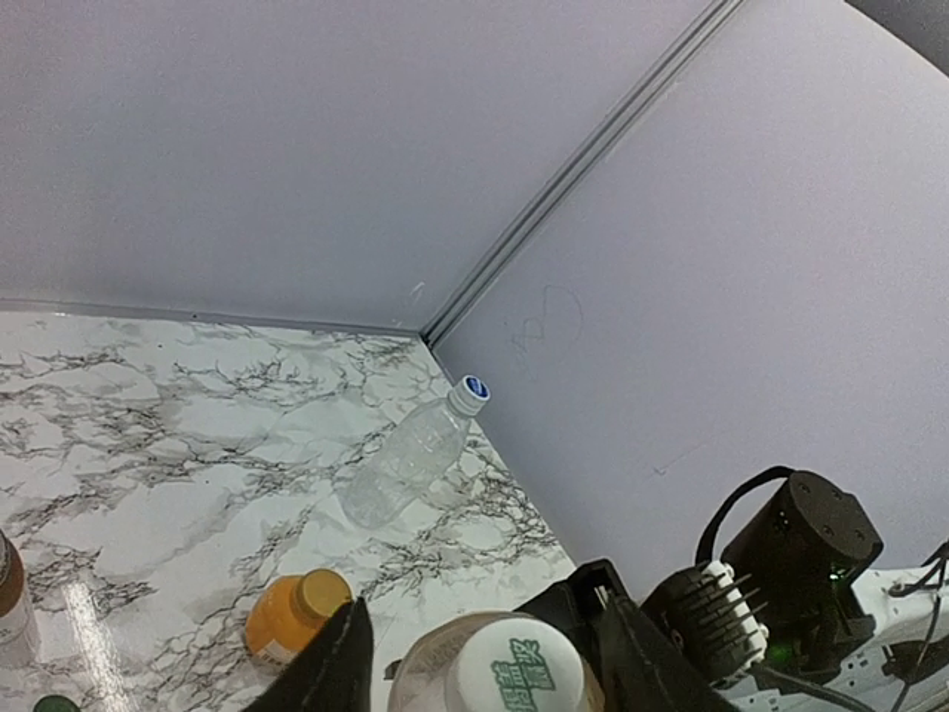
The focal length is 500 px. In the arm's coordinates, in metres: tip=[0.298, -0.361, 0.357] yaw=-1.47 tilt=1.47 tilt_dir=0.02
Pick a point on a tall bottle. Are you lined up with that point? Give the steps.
Tall bottle: pixel (423, 445)
Where the gripper would land if lowered vertically: below the picture
Gap right in the picture ≈ 0.086 m
Gap up in the picture ≈ 0.295 m
Picture right, in the arm's axes = (cos(yaw), sin(yaw)) = (cos(-1.47), sin(-1.47)) = (0.101, -0.995)
Picture up, in the arm's axes = (-sin(yaw), cos(yaw)) = (0.995, 0.101)
Move = gap right × picture right + gap up × picture up = 0.086 × (0.101, -0.995) + 0.295 × (0.995, 0.101) = (0.302, -0.056) m
Goal = tip + move = (0.298, -0.361) + (0.302, -0.056) = (0.600, -0.417) m
Length of the move = √(0.302² + (-0.056)²) = 0.307 m
Lined up (within 0.02 m)? 0.307 ≥ 0.02, so no
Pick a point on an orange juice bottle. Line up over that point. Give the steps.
Orange juice bottle: pixel (294, 607)
Where the gripper would land if lowered vertically: below the picture
Gap right in the picture ≈ 0.027 m
Gap up in the picture ≈ 0.116 m
Picture right, in the arm's axes = (cos(yaw), sin(yaw)) = (cos(-1.47), sin(-1.47)) = (0.101, -0.995)
Picture up, in the arm's axes = (-sin(yaw), cos(yaw)) = (0.995, 0.101)
Move = gap right × picture right + gap up × picture up = 0.027 × (0.101, -0.995) + 0.116 × (0.995, 0.101) = (0.118, -0.015) m
Goal = tip + move = (0.298, -0.361) + (0.118, -0.015) = (0.416, -0.376) m
Length of the move = √(0.118² + (-0.015)²) = 0.119 m
Lined up already (within 0.02 m)? 0.119 ≥ 0.02, so no
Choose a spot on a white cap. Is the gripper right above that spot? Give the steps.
White cap: pixel (469, 393)
Where the gripper would land if lowered vertically: below the picture
Gap right in the picture ≈ 0.090 m
Gap up in the picture ≈ 0.310 m
Picture right, in the arm's axes = (cos(yaw), sin(yaw)) = (cos(-1.47), sin(-1.47)) = (0.101, -0.995)
Picture up, in the arm's axes = (-sin(yaw), cos(yaw)) = (0.995, 0.101)
Move = gap right × picture right + gap up × picture up = 0.090 × (0.101, -0.995) + 0.310 × (0.995, 0.101) = (0.318, -0.058) m
Goal = tip + move = (0.298, -0.361) + (0.318, -0.058) = (0.616, -0.419) m
Length of the move = √(0.318² + (-0.058)²) = 0.323 m
Lined up (within 0.02 m)? 0.323 ≥ 0.02, so no
